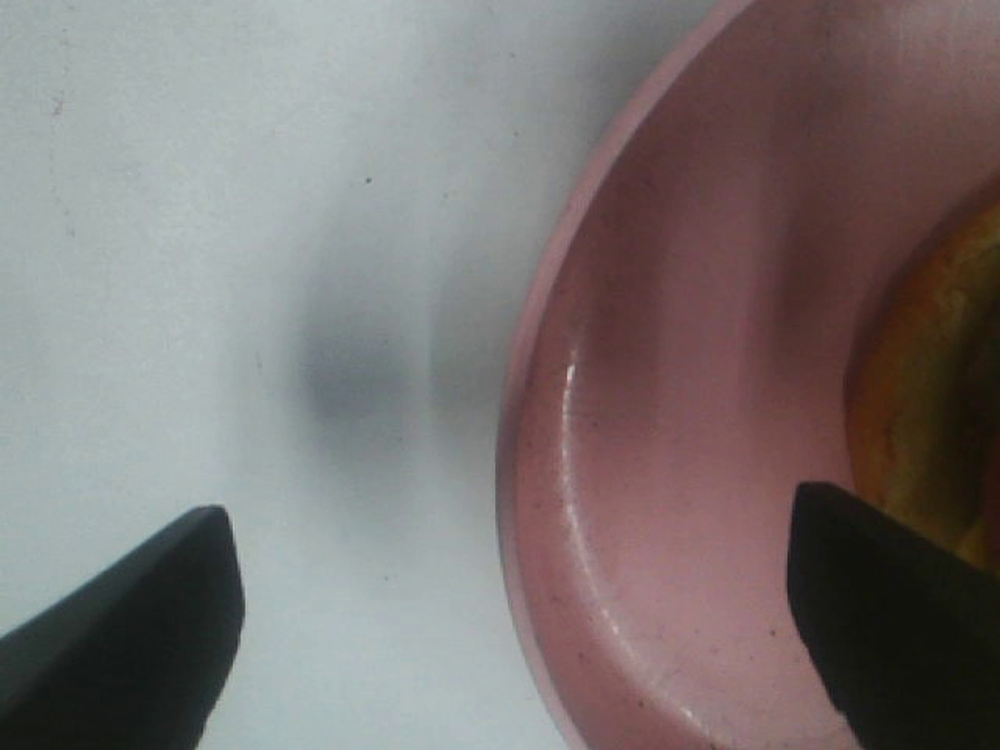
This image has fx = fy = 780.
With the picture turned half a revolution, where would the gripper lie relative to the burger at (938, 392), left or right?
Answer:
Right
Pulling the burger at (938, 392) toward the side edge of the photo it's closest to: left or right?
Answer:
Right
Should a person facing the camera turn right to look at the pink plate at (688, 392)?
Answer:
No
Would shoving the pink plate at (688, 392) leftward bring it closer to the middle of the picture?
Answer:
Yes
